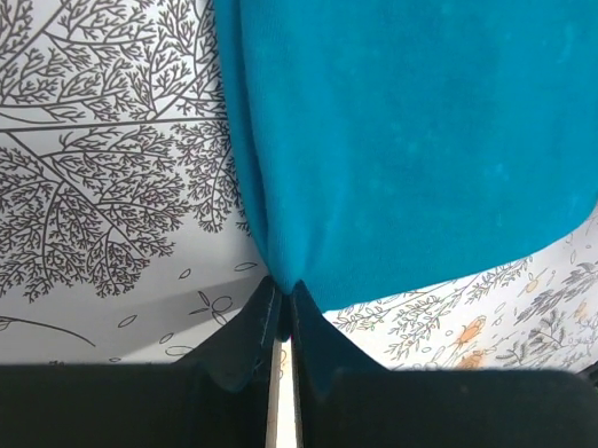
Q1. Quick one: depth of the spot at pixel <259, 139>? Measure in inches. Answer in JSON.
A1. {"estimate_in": 4.6}

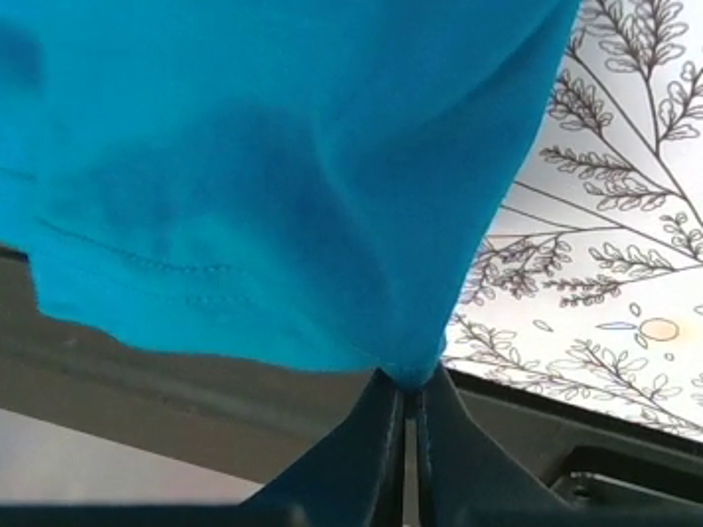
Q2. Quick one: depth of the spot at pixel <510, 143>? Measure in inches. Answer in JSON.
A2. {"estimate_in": 5.1}

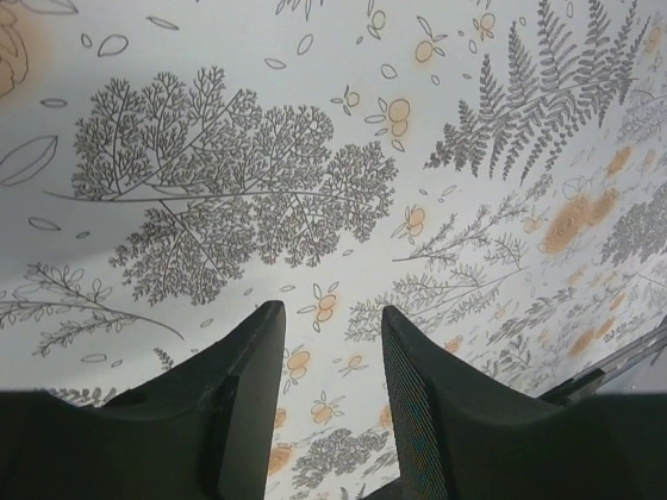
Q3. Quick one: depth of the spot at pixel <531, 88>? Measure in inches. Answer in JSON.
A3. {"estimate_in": 9.0}

